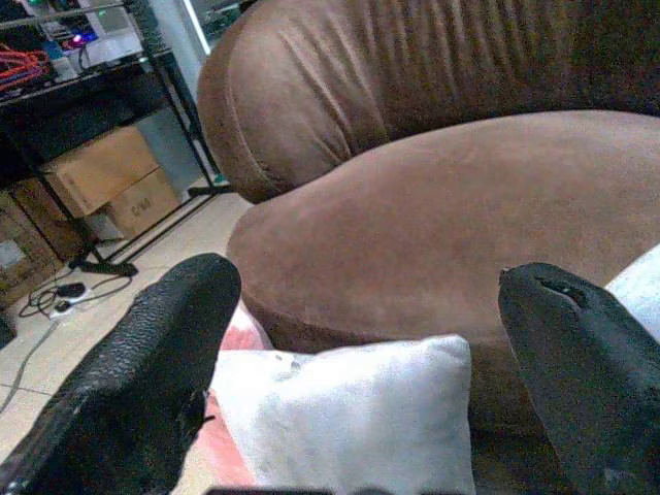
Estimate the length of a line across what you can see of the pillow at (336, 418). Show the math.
Actual span ≈ 22.4 cm
Opposite edges: (226, 422), (466, 414)
Apparent span = √((466 - 226)² + (422 - 414)²) = 240 px
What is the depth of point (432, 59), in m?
0.75
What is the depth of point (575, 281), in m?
0.08
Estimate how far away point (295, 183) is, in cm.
75.0
